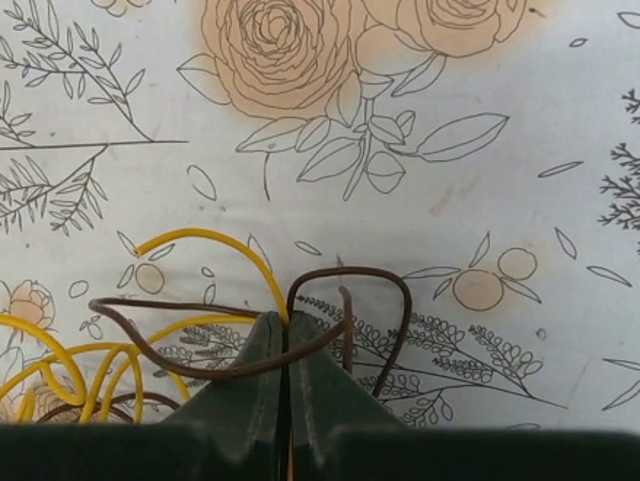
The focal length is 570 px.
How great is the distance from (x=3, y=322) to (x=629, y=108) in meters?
0.182

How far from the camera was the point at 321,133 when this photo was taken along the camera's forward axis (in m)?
0.138

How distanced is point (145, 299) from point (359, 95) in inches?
3.30

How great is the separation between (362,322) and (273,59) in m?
0.069

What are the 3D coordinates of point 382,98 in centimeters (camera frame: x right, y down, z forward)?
(1.4, -3.2, 13.2)

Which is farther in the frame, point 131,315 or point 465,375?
point 131,315

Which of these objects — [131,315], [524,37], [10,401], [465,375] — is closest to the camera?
[524,37]

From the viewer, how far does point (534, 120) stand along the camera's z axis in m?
0.126

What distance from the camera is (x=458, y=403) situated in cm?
14.8

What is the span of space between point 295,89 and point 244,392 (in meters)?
0.076

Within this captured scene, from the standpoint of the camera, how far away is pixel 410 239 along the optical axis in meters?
0.139

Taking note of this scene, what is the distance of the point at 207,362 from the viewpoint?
16.4 cm

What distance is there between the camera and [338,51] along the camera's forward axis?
132 millimetres

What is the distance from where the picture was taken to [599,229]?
0.421 ft

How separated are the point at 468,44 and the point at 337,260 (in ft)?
0.191

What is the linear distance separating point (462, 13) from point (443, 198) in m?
0.040

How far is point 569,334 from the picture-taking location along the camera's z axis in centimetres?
13.6

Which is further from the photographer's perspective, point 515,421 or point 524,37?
point 515,421

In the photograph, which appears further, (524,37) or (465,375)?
(465,375)

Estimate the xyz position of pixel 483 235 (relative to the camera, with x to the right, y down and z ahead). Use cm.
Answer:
(3.8, -0.1, 13.5)

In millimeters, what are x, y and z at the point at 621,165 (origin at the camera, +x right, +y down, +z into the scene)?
(64, -16, 124)

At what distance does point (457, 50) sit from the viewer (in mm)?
126

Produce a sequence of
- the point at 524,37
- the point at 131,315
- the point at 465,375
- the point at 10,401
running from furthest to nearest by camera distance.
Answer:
the point at 10,401 > the point at 131,315 > the point at 465,375 > the point at 524,37
